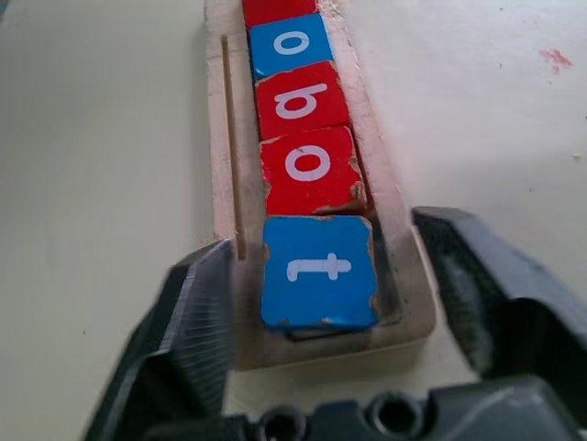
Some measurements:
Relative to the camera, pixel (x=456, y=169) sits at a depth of 12.5 cm.
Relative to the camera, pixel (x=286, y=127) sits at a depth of 12.4 cm.
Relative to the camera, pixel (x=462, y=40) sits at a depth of 15.5 cm.
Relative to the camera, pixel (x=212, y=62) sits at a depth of 14.8 cm.
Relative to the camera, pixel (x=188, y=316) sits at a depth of 7.1 cm.
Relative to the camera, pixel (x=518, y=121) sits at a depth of 13.5 cm.
